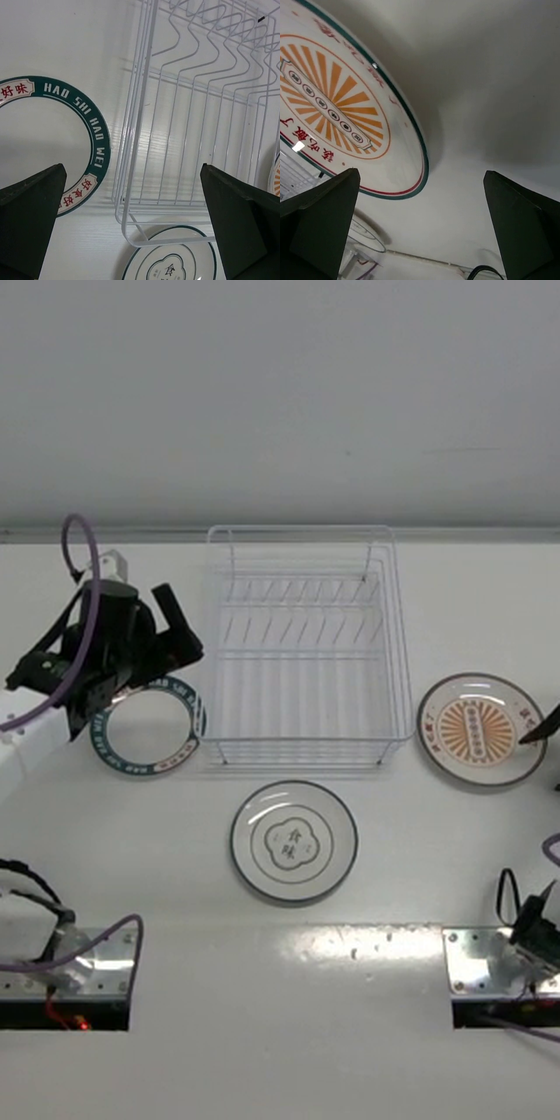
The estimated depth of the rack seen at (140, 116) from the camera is 13.8 inches.
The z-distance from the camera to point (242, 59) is 16.9 inches.
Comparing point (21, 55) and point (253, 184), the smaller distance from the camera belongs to point (21, 55).
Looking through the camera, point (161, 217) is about 14.7 inches away.
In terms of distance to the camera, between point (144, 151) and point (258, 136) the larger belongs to point (258, 136).
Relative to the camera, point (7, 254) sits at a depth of 3.3 inches.
